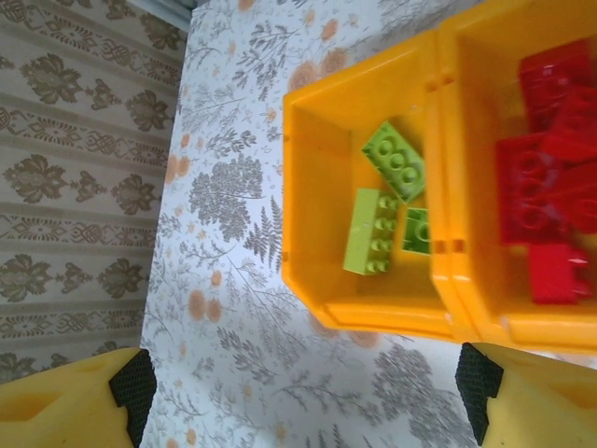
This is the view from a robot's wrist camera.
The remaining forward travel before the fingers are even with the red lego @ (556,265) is 3.5 inches.
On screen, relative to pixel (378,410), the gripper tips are higher.
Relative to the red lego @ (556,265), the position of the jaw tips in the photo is lower.
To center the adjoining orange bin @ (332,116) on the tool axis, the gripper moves 1.0 inches right and 1.0 inches up.
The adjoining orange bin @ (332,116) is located 9.2 inches from the end effector's fingertips.
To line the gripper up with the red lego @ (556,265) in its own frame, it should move 5.2 inches right and 1.1 inches down.
